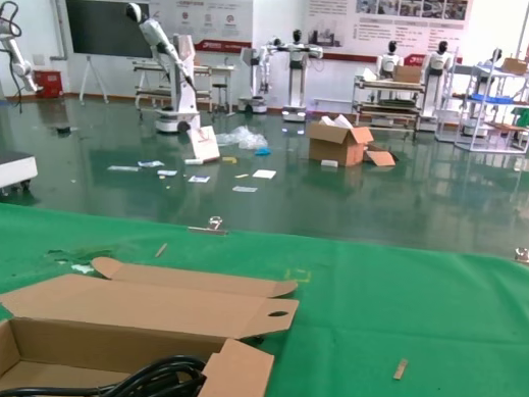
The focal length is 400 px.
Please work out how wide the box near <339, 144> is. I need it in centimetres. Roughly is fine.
That'd be about 34 centimetres.
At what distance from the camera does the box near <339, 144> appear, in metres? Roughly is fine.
4.03 metres or so.
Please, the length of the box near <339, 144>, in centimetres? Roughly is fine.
Roughly 55 centimetres at its longest.
